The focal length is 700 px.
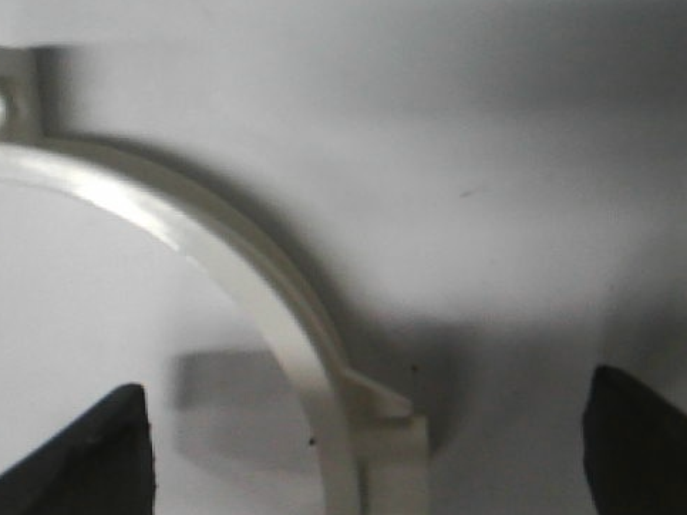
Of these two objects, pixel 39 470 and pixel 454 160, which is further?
pixel 454 160

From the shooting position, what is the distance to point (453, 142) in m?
0.126

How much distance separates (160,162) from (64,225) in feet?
0.072

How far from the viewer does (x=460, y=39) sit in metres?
0.123

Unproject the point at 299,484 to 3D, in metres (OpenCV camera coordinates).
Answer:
(-0.009, 0.045, 0.140)

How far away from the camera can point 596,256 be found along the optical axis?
129mm

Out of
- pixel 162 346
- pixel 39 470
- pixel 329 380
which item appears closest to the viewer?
pixel 39 470

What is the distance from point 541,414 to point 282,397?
0.164 feet

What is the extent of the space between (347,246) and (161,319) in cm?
3.8

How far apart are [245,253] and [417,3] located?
54mm

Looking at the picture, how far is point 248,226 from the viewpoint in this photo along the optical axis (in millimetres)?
122

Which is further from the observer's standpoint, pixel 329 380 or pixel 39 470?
pixel 329 380

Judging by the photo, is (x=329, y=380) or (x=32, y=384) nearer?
(x=329, y=380)

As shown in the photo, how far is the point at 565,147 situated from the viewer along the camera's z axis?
0.125 meters

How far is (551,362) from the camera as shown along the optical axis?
0.133 meters

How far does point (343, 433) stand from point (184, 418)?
39 mm

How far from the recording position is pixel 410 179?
127 mm

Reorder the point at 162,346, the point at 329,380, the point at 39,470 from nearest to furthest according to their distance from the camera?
the point at 39,470, the point at 329,380, the point at 162,346

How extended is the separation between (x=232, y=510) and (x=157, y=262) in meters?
0.051

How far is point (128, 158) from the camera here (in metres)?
0.122

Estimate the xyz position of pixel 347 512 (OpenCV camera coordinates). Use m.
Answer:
(0.001, 0.043, 0.120)

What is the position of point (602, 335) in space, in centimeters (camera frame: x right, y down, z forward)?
(4.9, 1.5, 13.1)

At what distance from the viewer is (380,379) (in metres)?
0.134
